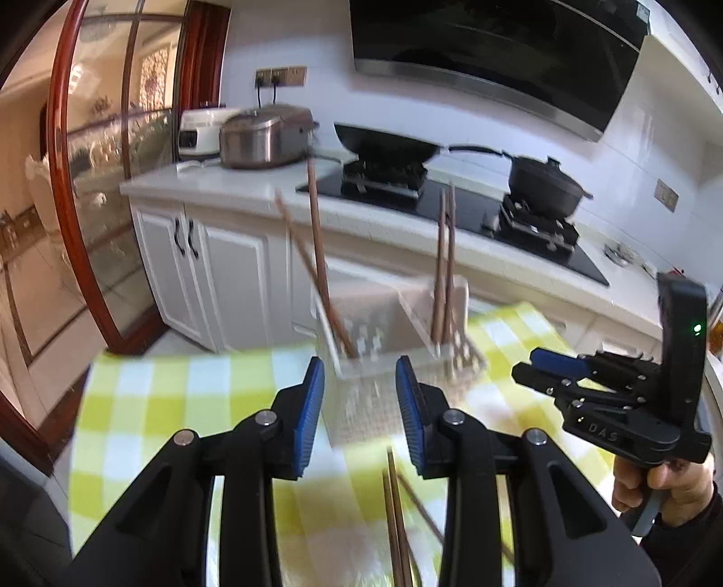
Euclidean distance the green-checked tablecloth located at x=148, y=406 to the white utensil holder located at x=383, y=343 (m)	0.29
the spot at pixel x=353, y=510 distance from the spot at pixel x=273, y=354 (m)	0.22
farther one between the spot at pixel x=579, y=206 and the white utensil holder located at x=383, y=343	spot at pixel x=579, y=206
viewer distance to the green-checked tablecloth located at x=148, y=406 (m)	0.24
camera-to-spot at pixel x=138, y=173 distance (m)	0.88
